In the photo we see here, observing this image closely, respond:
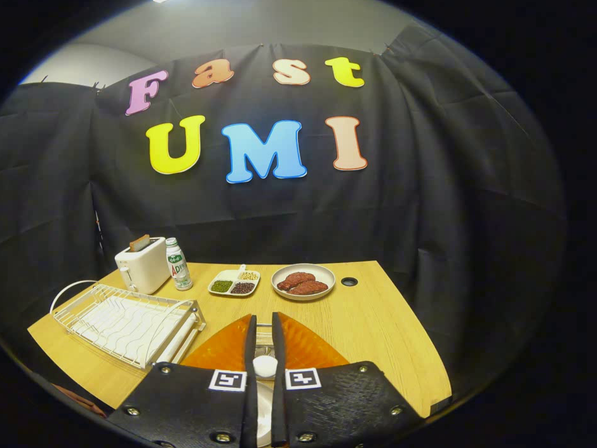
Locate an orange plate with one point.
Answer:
(223,349)

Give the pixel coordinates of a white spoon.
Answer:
(265, 366)

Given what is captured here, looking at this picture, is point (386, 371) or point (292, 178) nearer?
point (386, 371)

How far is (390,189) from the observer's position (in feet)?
3.004

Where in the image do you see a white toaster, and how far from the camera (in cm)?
(142, 266), 48.8 cm

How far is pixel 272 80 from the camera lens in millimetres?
750

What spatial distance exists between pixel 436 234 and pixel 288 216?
2.247 ft

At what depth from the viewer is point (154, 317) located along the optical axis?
0.405 meters

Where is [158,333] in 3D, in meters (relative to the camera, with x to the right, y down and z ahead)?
(-0.329, 0.305, 0.350)

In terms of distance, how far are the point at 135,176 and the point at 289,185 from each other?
739mm

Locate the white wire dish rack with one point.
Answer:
(128, 322)

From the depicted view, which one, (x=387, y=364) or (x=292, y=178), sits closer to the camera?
(x=387, y=364)

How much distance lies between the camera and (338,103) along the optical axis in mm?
821

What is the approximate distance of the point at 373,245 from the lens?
0.993 metres

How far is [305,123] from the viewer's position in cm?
82.9

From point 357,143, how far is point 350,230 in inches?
18.41

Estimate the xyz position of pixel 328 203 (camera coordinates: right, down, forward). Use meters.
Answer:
(0.137, -0.108, 0.928)

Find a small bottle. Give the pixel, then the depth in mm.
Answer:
(178,264), 551 mm

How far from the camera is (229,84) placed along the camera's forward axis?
0.722m

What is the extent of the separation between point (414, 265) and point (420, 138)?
695mm

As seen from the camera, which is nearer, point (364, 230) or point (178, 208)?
point (178, 208)

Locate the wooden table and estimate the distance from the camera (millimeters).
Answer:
(382, 334), 391 millimeters

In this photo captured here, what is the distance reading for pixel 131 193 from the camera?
74.9 centimetres
